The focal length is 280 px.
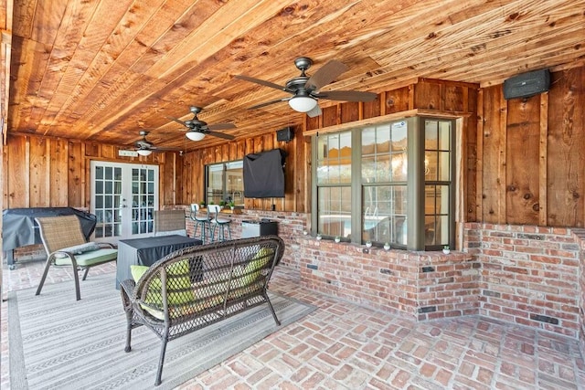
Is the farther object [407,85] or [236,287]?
[407,85]

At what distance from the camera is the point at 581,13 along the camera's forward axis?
1.95 metres

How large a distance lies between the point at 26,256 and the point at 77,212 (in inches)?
46.1

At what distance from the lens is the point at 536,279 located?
2.90m

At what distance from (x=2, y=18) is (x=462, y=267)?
4.64 m

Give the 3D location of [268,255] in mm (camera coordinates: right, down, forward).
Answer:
(-238, 592, 2750)

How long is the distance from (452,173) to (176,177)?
7.18 m

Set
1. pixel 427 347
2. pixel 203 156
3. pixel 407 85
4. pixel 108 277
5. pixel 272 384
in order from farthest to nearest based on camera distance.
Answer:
pixel 203 156 > pixel 108 277 > pixel 407 85 > pixel 427 347 > pixel 272 384

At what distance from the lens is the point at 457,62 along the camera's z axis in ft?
8.93

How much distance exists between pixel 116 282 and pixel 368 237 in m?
3.44

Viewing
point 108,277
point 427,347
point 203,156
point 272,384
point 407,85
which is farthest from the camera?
point 203,156

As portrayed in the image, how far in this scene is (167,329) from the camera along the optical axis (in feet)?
6.95

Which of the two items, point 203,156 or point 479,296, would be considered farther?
point 203,156

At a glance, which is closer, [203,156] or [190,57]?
[190,57]

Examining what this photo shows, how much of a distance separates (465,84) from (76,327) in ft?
16.1

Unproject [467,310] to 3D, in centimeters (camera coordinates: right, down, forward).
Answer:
(198, 132, 318)

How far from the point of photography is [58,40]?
2346 millimetres

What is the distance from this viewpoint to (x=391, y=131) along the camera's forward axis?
3387 mm

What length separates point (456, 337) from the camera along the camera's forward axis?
2.72m

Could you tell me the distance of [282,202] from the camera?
558 centimetres

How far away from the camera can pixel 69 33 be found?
225 centimetres

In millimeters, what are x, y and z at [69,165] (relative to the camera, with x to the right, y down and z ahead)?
(-5041, -660, 6324)

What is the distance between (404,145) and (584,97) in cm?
165
